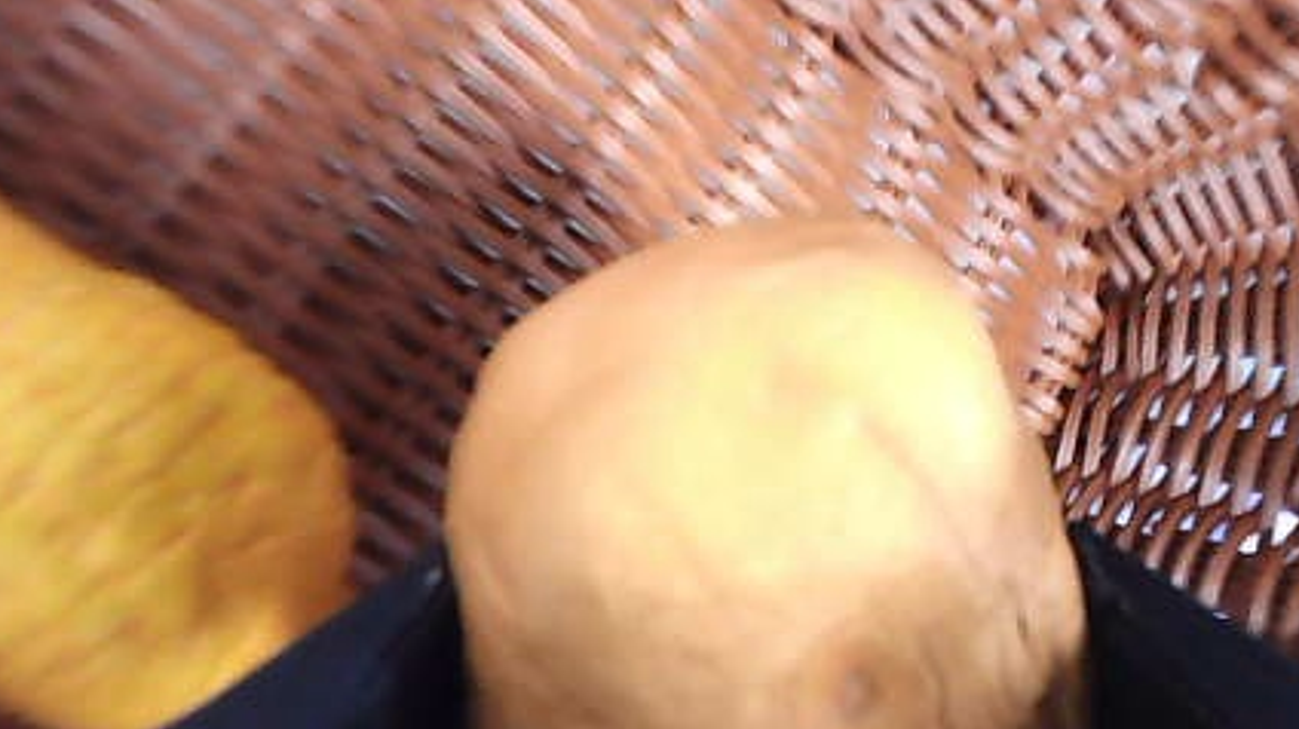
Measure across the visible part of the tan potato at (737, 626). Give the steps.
Physical span ~ 5.9 cm
Opposite edges: (466, 633), (1082, 619)
Apparent span = sqrt((1082 - 466)**2 + (633 - 619)**2) = 616 px
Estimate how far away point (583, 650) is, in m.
0.124
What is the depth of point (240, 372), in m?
0.183
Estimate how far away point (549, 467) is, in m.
0.125
